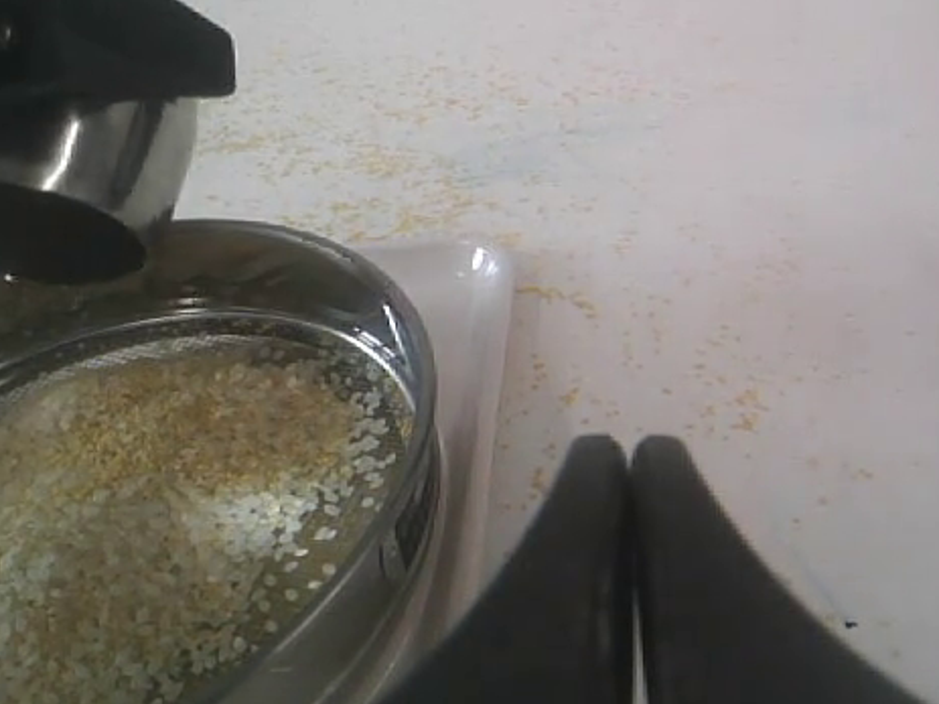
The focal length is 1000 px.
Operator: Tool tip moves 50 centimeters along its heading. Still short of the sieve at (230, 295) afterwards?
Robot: No
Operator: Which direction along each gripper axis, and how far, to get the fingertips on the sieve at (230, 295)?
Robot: Left by 14 centimeters / down by 7 centimeters / forward by 24 centimeters
